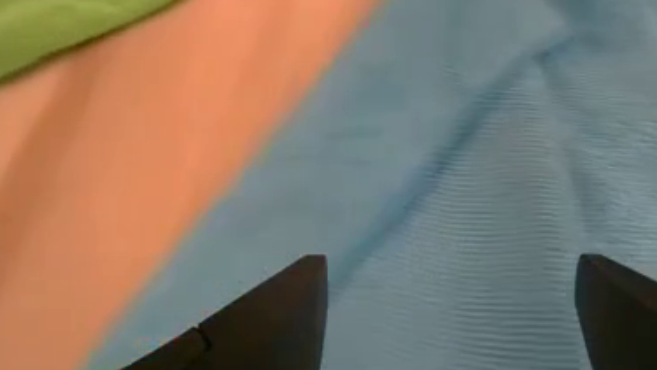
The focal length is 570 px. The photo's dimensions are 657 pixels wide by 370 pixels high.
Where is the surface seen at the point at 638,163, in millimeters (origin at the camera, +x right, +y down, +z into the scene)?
(113, -8, 192)

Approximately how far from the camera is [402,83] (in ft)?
0.701

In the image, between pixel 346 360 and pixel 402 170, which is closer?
pixel 346 360

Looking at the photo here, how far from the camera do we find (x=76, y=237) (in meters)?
0.181

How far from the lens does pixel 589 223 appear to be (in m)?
0.180

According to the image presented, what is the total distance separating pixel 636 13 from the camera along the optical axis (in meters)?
0.235

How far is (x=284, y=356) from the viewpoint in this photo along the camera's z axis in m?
0.080

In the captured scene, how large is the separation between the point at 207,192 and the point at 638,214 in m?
0.144

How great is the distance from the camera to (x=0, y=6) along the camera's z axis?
0.223 metres

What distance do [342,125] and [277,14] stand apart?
62mm

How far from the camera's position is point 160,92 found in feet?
0.695

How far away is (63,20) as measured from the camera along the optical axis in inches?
8.71

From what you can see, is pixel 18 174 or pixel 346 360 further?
pixel 18 174

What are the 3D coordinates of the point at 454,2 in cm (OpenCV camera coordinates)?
(5.4, -7.9, 23.8)

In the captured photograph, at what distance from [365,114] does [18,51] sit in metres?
0.124

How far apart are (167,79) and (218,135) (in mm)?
33

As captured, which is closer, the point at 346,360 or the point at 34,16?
the point at 346,360

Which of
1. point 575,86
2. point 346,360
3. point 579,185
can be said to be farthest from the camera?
point 575,86

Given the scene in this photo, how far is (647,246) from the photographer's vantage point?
175 mm

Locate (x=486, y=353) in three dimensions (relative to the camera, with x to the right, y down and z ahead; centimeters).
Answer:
(4.5, 4.8, 15.8)

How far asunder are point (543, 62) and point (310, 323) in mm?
172

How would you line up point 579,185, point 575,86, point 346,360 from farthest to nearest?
point 575,86 > point 579,185 > point 346,360

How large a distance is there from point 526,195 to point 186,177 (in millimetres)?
113
